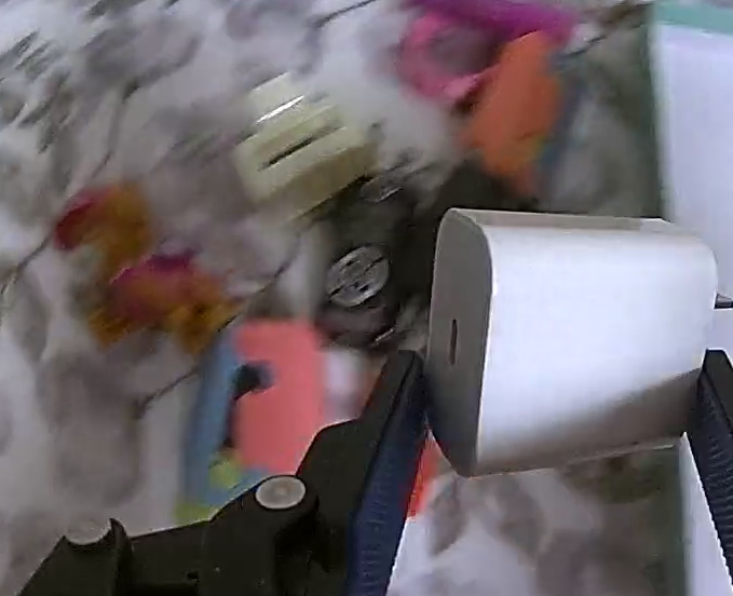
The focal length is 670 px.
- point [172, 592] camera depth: 0.076 metres.
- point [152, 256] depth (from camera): 0.252 metres.
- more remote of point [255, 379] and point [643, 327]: Point [255, 379].
